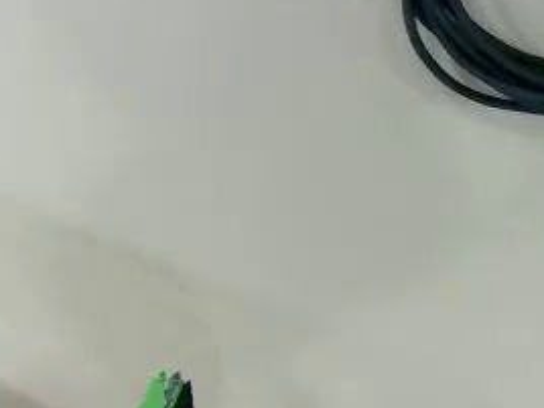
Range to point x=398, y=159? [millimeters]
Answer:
304 mm
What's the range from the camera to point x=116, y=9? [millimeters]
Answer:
328 mm
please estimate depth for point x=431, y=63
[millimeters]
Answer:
279 mm
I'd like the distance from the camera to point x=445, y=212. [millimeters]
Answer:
303 mm
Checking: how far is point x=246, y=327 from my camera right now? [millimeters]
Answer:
351 mm
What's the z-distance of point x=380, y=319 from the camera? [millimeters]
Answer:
327 mm
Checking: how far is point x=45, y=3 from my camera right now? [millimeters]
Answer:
340 mm
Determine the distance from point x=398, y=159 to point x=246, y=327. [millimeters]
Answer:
112 mm
